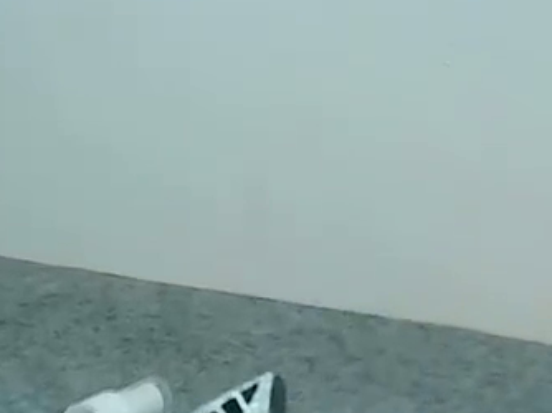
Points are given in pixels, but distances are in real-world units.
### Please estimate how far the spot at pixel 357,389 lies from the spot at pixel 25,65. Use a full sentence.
The spot at pixel 357,389 and the spot at pixel 25,65 are 24 cm apart.

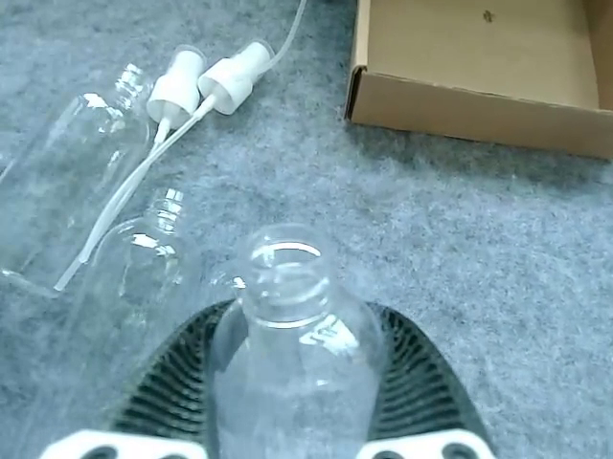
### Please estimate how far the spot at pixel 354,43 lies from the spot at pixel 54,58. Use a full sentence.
The spot at pixel 354,43 and the spot at pixel 54,58 are 16 cm apart.

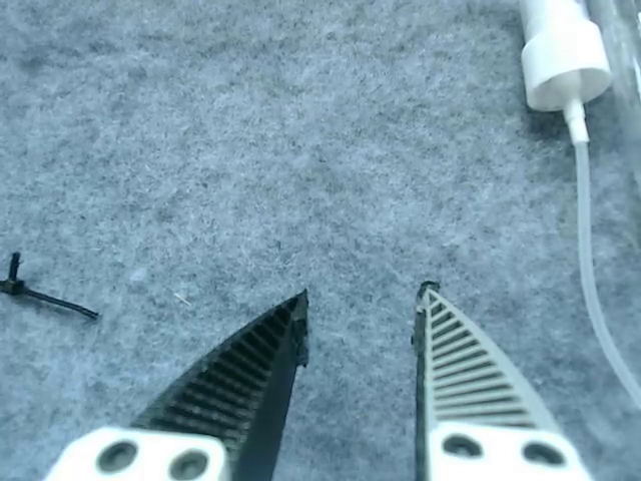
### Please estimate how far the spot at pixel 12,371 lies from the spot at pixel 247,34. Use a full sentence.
The spot at pixel 12,371 and the spot at pixel 247,34 are 13 cm apart.

